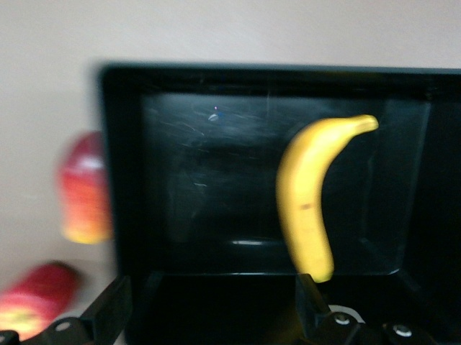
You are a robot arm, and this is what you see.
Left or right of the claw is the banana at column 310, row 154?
Right for the banana at column 310, row 154.

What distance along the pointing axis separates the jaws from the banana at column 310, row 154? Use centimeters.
Something like 11.3cm.

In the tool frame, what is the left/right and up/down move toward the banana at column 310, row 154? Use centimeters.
Move the gripper 8.5cm to the right and 7.3cm up.

